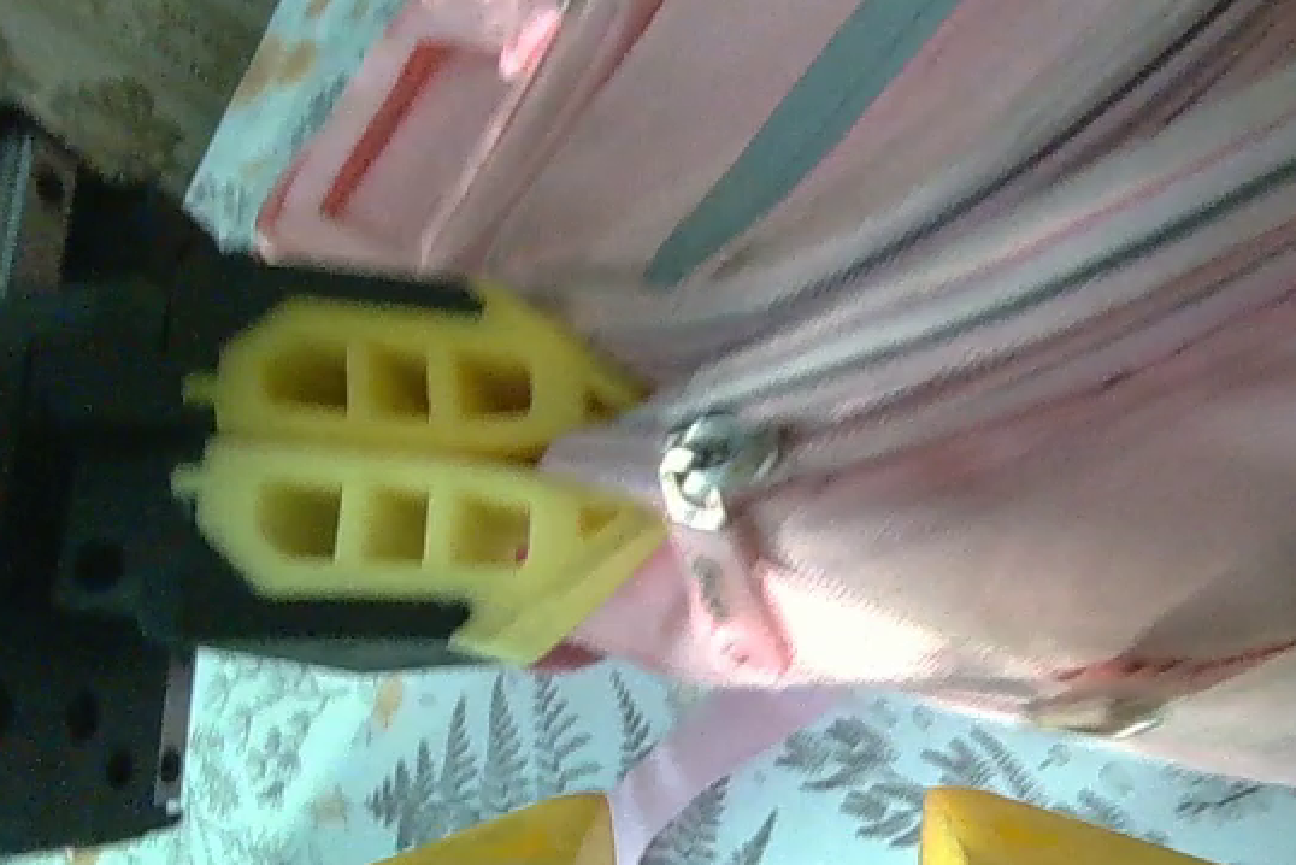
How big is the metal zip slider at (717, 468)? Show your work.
True size ≈ 1.4 cm
Endpoints: (702, 529), (732, 414)
Size in the image = √((732 − 702)² + (529 − 414)²) = 119 px
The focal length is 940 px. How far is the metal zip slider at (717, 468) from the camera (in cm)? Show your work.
Distance = focal length × true size / size in the image = 940 × 1.4 / 119 = 11.1 cm
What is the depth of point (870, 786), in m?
0.240
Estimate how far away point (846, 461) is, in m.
0.105
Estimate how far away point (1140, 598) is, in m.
0.093
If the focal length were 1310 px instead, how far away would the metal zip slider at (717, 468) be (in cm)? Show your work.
Distance = focal length × true size / size in the image = 1310 × 1.4 / 119 = 15.4 cm
